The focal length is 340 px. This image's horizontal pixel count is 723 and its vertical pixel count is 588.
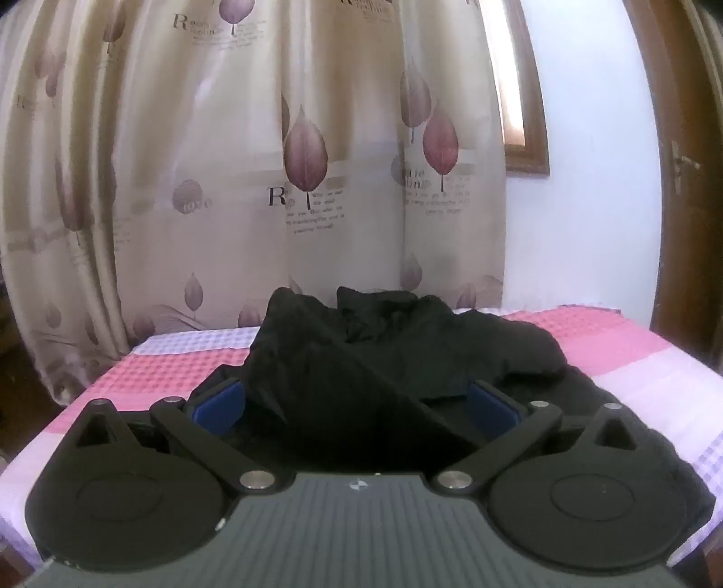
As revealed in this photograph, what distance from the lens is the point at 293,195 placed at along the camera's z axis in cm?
61.3

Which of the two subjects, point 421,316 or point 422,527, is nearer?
point 422,527

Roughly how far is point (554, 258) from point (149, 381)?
91.0cm

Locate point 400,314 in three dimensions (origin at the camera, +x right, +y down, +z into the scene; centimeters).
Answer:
(9.0, 3.1, 65.0)

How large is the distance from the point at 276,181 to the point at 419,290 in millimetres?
381

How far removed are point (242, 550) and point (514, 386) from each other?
0.44 meters

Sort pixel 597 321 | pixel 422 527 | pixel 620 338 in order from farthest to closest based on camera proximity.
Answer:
pixel 597 321
pixel 620 338
pixel 422 527

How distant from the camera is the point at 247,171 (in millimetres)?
654

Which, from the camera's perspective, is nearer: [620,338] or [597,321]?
[620,338]

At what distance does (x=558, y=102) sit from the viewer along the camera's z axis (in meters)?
0.59

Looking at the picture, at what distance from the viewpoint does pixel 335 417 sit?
0.921ft

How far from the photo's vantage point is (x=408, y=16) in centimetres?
51.6

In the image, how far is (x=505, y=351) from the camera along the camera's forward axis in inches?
17.91

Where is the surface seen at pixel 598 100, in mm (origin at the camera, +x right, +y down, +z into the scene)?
(633, -513, 577)

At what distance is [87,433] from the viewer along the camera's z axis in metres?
0.06

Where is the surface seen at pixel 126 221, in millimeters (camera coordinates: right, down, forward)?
(-505, -169, 602)

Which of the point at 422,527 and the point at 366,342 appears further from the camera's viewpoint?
the point at 366,342

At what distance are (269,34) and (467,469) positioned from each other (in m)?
0.82

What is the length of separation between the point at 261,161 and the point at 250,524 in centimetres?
70.7

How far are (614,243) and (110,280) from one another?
4.140ft

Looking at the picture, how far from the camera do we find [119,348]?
672 millimetres

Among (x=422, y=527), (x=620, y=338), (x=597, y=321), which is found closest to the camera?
(x=422, y=527)

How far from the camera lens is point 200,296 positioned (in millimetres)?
731
